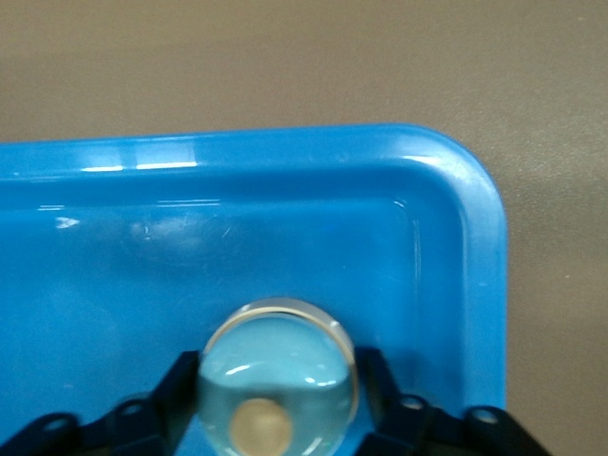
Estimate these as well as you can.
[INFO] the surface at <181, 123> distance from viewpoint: 0.157 m
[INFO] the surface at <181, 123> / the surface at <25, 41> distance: 0.081 m
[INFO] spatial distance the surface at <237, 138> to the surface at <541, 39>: 0.123 m
